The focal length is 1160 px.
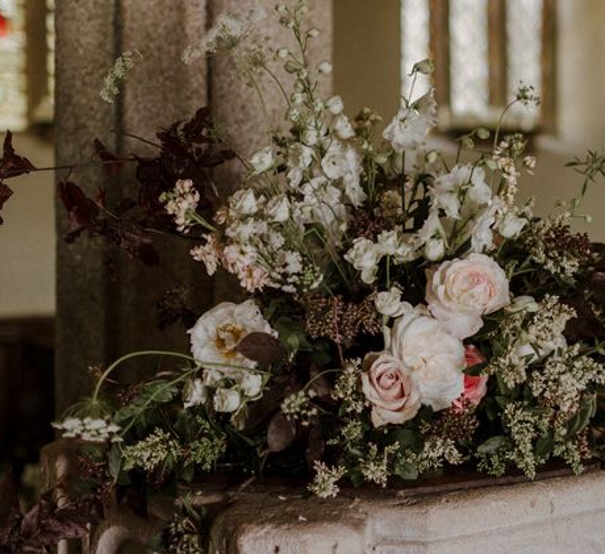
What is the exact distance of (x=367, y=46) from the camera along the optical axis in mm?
6957

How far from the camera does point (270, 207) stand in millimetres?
1651

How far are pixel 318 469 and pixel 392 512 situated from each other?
4.5 inches

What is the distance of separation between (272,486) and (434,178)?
1.70 ft

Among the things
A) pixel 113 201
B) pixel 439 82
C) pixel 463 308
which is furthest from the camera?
pixel 439 82

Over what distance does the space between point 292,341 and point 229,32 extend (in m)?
0.46

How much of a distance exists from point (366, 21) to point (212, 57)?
191 inches

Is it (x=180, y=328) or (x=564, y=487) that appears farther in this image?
(x=180, y=328)

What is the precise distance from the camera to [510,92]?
26.2 feet

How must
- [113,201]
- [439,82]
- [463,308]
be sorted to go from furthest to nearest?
[439,82], [113,201], [463,308]

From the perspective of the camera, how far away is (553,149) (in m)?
7.71

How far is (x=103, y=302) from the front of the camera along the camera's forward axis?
232 cm

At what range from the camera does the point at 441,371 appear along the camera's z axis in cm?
157

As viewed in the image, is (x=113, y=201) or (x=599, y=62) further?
(x=599, y=62)

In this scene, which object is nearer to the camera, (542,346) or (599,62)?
(542,346)

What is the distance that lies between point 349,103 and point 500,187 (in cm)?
513

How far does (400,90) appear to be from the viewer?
6.82 meters

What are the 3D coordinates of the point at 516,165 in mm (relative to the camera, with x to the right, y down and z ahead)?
(353, -184, 1901)

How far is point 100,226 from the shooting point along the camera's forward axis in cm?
174

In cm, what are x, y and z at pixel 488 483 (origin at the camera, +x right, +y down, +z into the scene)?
(27, 30, 167)

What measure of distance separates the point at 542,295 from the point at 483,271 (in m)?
0.25

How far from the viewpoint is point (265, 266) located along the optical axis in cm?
169

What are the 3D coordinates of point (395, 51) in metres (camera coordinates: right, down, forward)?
(0.56, -1.37, 7.04)
